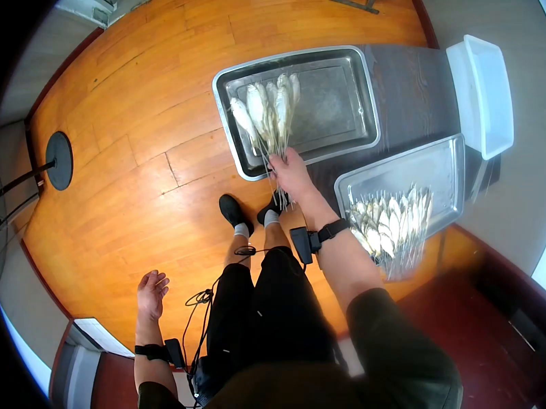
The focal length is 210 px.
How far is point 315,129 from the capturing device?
0.53 m

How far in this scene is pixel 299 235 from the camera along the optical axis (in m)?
0.38

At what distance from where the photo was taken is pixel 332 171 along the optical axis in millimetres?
579

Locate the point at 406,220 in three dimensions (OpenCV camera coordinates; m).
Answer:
(0.457, 0.057, 0.617)

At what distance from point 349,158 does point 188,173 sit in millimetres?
799

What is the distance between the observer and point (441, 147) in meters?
0.56

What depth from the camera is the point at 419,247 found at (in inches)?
26.10

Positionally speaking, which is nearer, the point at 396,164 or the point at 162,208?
the point at 396,164

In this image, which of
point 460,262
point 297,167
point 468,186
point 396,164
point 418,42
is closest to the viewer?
point 297,167

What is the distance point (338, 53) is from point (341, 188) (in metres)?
0.39

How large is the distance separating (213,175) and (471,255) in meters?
2.35

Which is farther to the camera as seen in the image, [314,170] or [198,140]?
[198,140]

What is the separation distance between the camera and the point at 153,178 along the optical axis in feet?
3.27

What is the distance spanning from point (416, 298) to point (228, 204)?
1.82 metres

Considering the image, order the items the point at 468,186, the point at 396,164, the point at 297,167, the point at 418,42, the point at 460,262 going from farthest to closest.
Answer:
1. the point at 460,262
2. the point at 418,42
3. the point at 468,186
4. the point at 396,164
5. the point at 297,167

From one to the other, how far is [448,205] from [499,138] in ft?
1.31

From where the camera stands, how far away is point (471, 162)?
598mm

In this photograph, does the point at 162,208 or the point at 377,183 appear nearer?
the point at 377,183

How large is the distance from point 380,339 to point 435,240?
1.84 metres

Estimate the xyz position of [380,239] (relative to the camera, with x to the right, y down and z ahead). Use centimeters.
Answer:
(34.0, 11.4, 59.9)

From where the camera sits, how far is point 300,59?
1.462 ft

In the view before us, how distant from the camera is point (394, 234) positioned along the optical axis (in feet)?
2.02

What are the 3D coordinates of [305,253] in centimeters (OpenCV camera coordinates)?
(5.7, 8.8, 36.9)
